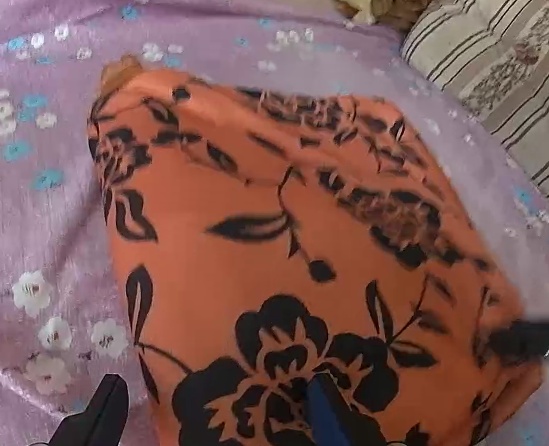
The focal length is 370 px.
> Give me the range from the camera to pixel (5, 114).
242 millimetres
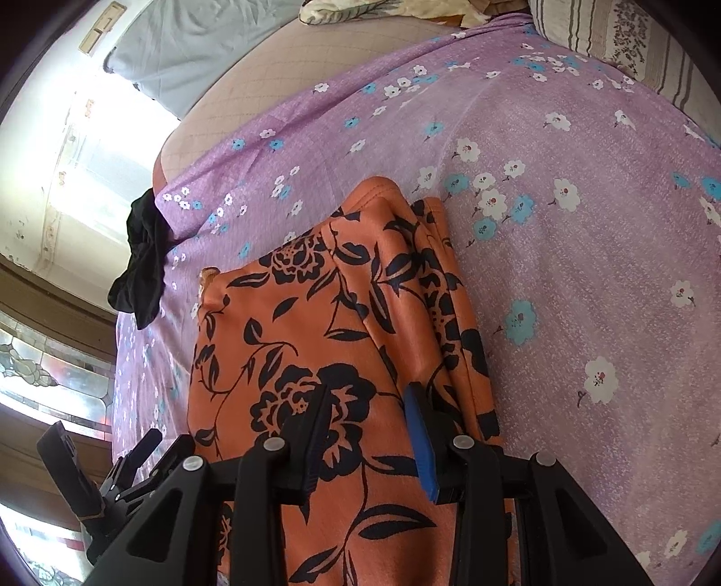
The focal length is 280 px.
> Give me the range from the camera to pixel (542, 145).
148 millimetres
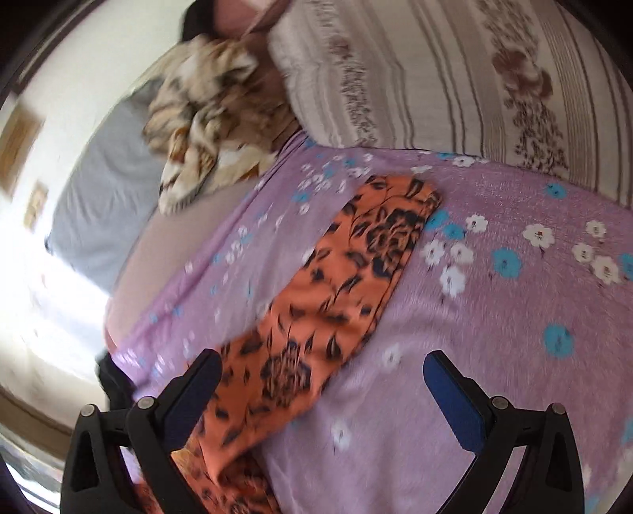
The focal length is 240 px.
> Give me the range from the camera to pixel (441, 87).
185 millimetres
